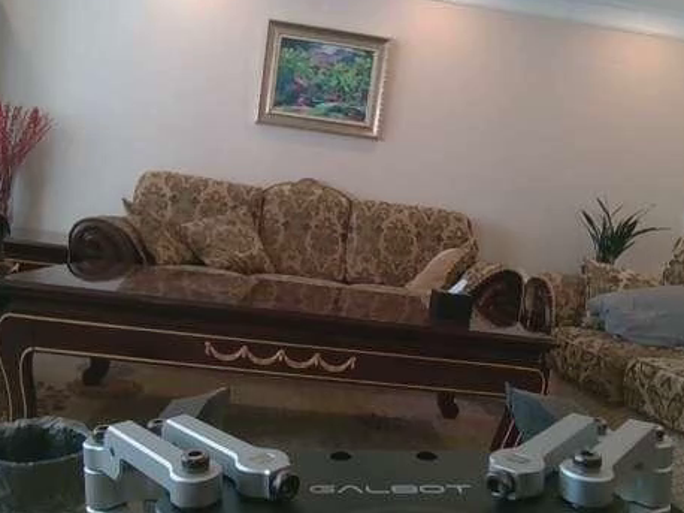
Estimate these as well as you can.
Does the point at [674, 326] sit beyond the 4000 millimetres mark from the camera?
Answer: nope
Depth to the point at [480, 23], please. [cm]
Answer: 381.9 centimetres
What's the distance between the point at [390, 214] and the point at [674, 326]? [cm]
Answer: 171.1 centimetres
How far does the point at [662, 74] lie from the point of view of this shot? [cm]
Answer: 394.8 centimetres
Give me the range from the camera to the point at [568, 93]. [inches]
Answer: 153.0 inches
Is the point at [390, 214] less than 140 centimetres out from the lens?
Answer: nope
